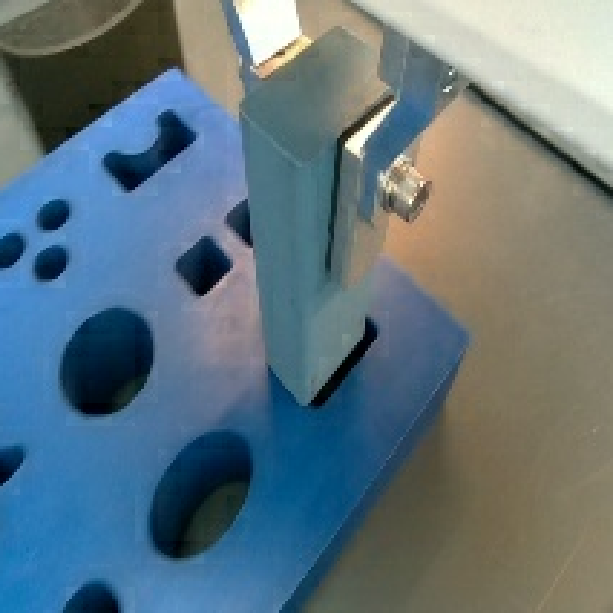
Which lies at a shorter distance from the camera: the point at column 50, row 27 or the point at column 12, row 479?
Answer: The point at column 12, row 479
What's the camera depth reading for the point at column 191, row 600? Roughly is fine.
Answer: 15 cm
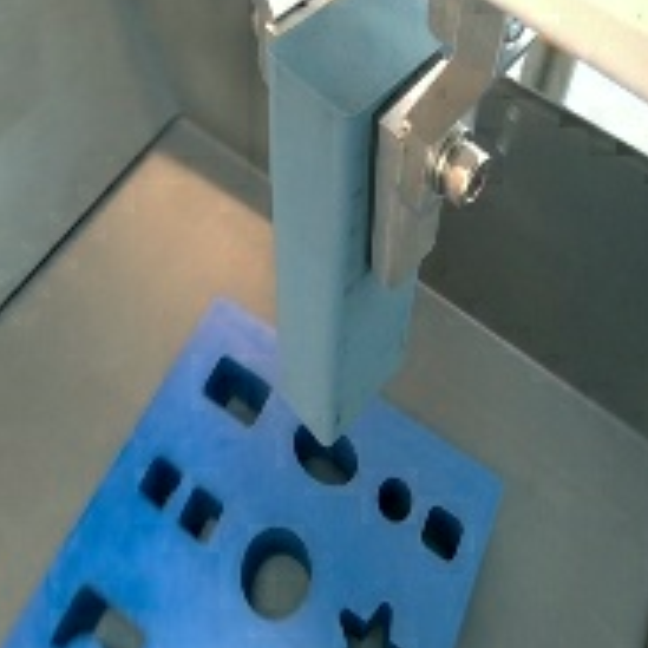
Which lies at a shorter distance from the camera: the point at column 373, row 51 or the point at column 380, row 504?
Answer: The point at column 373, row 51
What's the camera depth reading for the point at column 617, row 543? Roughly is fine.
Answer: 39 cm
